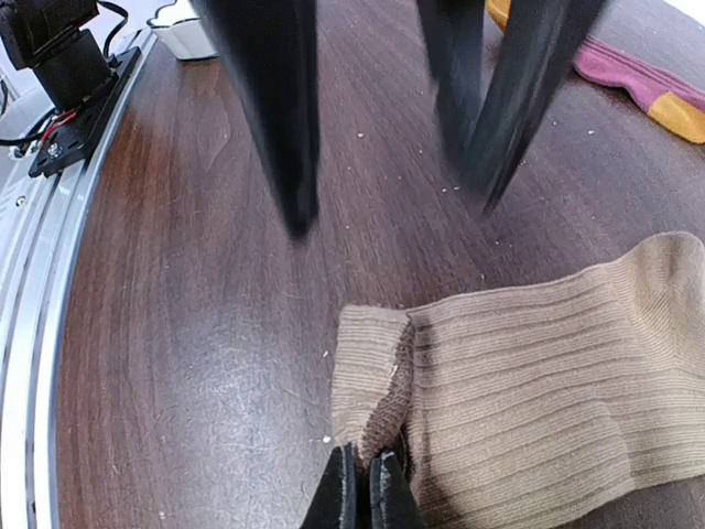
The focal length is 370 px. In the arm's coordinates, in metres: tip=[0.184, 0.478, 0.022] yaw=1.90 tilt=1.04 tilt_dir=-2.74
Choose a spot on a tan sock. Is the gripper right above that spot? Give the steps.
Tan sock: at (549, 399)
Going straight down, the gripper lands at: (367, 465)
Gap right in the picture ≈ 0.058 m
Gap up in the picture ≈ 0.015 m
Picture right, in the arm's axes = (cos(yaw), sin(yaw)) = (cos(1.90), sin(1.90)) = (-0.323, 0.946)
Picture up, in the arm's axes = (-sin(yaw), cos(yaw)) = (-0.946, -0.323)
Move = gap right × picture right + gap up × picture up = 0.058 × (-0.323, 0.946) + 0.015 × (-0.946, -0.323) = (-0.033, 0.050) m
Goal = tip + move = (0.184, 0.478) + (-0.033, 0.050) = (0.151, 0.528) m
Distance to move = √((-0.033)² + 0.050²) = 0.060 m
Lined up (within 0.02 m)? 0.060 ≥ 0.02, so no
